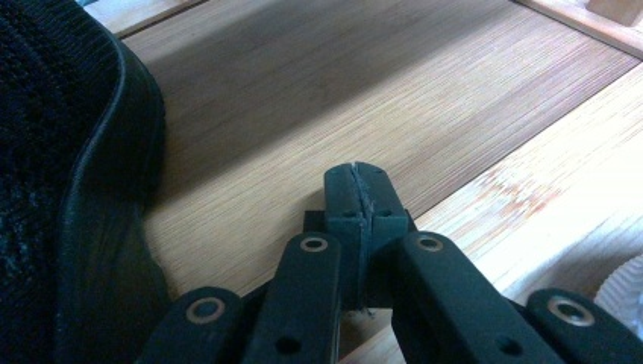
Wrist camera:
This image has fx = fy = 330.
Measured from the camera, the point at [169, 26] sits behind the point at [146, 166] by 0.06 m.
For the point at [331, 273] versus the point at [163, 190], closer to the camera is the point at [331, 273].
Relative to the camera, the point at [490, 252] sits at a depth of 0.10 m.
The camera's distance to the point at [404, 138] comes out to 0.13 m.
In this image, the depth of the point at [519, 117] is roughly 0.13 m.
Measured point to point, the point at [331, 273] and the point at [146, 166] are 0.10 m apart.
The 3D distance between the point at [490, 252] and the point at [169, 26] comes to 0.21 m.
